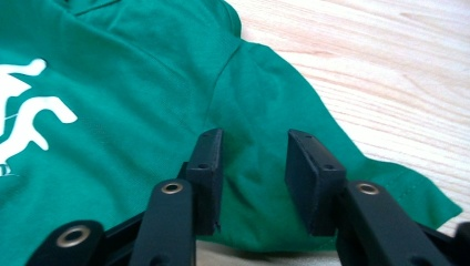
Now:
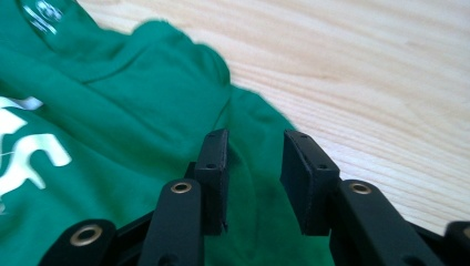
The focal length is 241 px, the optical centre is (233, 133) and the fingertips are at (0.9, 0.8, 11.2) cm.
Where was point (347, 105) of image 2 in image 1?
[342, 80]
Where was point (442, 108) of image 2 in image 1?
[442, 76]
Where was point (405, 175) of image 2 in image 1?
[406, 147]
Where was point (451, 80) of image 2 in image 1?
[450, 48]
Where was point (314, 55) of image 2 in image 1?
[305, 31]
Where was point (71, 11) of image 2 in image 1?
out of view
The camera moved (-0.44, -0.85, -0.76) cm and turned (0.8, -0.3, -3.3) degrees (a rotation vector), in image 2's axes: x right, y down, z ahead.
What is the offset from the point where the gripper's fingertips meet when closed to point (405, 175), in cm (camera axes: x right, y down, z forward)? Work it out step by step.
In image 1: (406, 147)
Lens distortion: small
Without the rotation = (406, 147) rotated by (-0.8, 0.3, 3.3) degrees = (407, 160)
Shift in y = 160 − 175 = -15 px
Pixels from centre = 160 − 133 = 27 px
Depth = (focal length × move down − pixels from centre × move ahead) ÷ shift = (241 × (-0.85) − 27 × (-0.76)) ÷ (-15) = (-204.85 − (-20.52)) ÷ (-15) = -184.33 ÷ (-15) = 12.3 cm
Right of the camera = (x − centre x) × depth ÷ focal length = (405 − 233) × 12.3 ÷ 241 = 8.8 cm
Down from the camera = (y − centre y) × depth ÷ focal length = (175 − 133) × 12.3 ÷ 241 = 2.1 cm
From the fingertips = (right, down, depth) − fingertips = (8.8, 2.1, 12.3) − (0.9, 0.8, 11.2) = (7.9, 1.3, 1.1) cm
Between the fingers? no
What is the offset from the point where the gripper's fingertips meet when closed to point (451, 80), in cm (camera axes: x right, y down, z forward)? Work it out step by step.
In image 1: (450, 48)
Lens distortion: small
Without the rotation = (450, 48) rotated by (-0.8, 0.3, 3.3) degrees = (456, 64)
Shift in y = 64 − 80 = -16 px
Pixels from centre = 64 − 133 = -69 px
Depth = (focal length × move down − pixels from centre × move ahead) ÷ shift = (241 × (-0.85) − (-69) × (-0.76)) ÷ (-16) = (-204.85 − 52.44) ÷ (-16) = -257.29 ÷ (-16) = 16.1 cm
Right of the camera = (x − centre x) × depth ÷ focal length = (451 − 233) × 16.1 ÷ 241 = 14.6 cm
Down from the camera = (y − centre y) × depth ÷ focal length = (80 − 133) × 16.1 ÷ 241 = -3.5 cm
From the fingertips = (right, down, depth) − fingertips = (14.6, -3.5, 16.1) − (0.9, 0.8, 11.2) = (13.7, -4.3, 4.9) cm
Between the fingers? no
